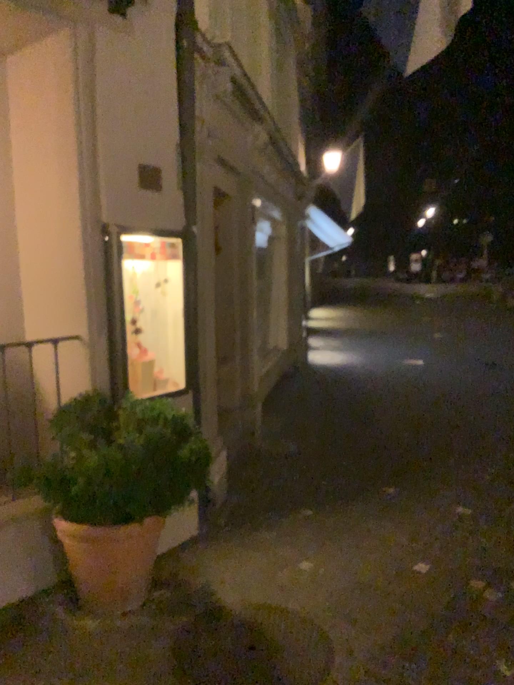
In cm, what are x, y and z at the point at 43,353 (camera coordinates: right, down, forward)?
(-125, 11, 337)

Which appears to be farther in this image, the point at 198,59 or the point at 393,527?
the point at 393,527

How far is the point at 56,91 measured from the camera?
3.13 m

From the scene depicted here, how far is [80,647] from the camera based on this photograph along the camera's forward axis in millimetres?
2557

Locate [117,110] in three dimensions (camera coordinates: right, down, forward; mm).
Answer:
(-752, -1228, 3141)

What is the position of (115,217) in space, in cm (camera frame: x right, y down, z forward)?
(-77, -64, 314)

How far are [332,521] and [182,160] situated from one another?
2.59 meters

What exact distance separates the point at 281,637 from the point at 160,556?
1011mm

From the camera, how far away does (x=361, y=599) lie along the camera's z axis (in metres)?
2.98

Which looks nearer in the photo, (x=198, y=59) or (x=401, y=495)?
(x=198, y=59)

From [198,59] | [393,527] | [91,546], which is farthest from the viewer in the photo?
[393,527]

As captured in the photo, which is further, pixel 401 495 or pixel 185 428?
pixel 401 495

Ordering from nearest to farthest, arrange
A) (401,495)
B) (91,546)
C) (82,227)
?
(91,546) < (82,227) < (401,495)

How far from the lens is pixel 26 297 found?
136 inches

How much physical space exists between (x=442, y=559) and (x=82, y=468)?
2.25 metres

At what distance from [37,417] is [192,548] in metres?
1.24

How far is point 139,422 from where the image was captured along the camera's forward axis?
2.73 m

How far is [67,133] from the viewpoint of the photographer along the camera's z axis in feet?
10.2

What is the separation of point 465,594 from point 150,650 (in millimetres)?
1664

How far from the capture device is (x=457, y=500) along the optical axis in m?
4.38

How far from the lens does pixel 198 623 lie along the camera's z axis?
9.00ft

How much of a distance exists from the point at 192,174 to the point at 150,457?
72.0 inches

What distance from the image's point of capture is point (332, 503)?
4348 millimetres
